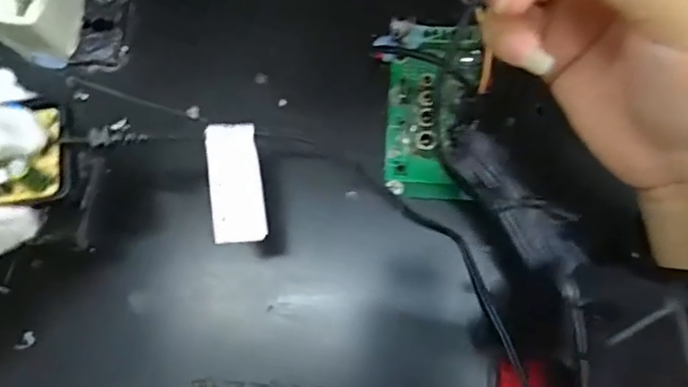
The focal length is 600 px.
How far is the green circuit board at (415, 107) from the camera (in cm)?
26.5
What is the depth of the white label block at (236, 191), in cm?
23.1
